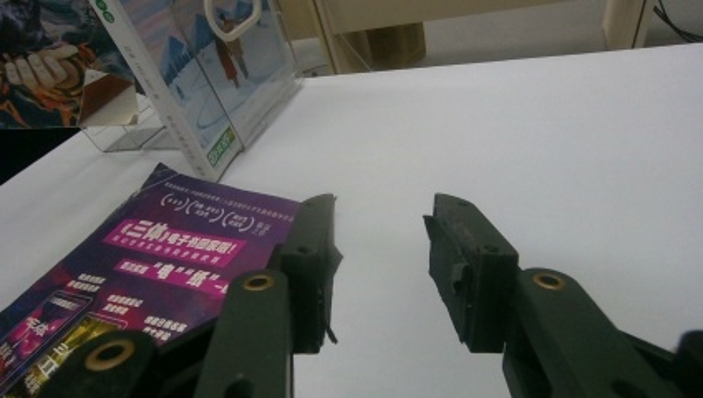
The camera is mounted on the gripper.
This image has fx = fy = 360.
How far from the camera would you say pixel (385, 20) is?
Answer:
151.1 centimetres
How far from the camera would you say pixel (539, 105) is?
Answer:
28.7 centimetres
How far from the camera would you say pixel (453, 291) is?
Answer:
8.4 centimetres
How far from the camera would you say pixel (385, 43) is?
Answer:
186.9 centimetres
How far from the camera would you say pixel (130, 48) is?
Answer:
24.0 centimetres
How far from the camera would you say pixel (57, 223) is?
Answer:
35.1 centimetres
